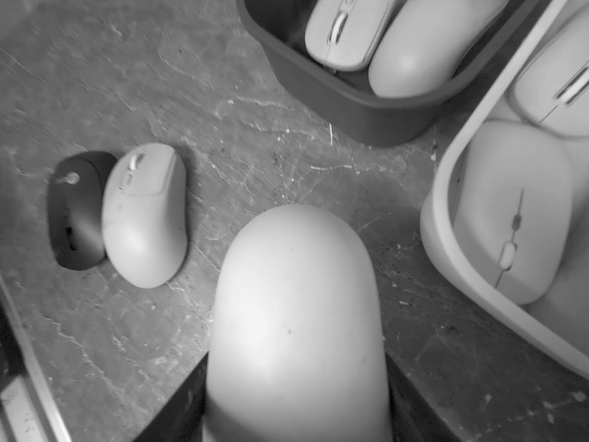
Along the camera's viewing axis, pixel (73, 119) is 10.2 inches out.
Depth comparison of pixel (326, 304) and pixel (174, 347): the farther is pixel (174, 347).
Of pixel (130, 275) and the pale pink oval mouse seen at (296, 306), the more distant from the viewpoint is pixel (130, 275).
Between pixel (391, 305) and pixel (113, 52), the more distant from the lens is pixel (113, 52).
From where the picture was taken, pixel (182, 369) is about 7.3 inches away.
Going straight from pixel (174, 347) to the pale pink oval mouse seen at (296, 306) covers 6.5 inches.
